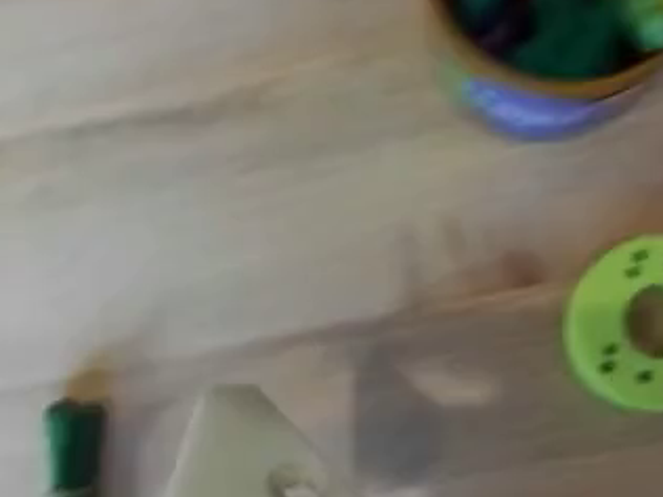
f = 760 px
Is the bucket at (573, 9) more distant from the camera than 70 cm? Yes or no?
No
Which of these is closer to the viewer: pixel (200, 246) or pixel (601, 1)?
pixel (601, 1)
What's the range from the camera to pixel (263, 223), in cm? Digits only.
43.3
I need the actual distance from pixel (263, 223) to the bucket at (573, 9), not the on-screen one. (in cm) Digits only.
19.5
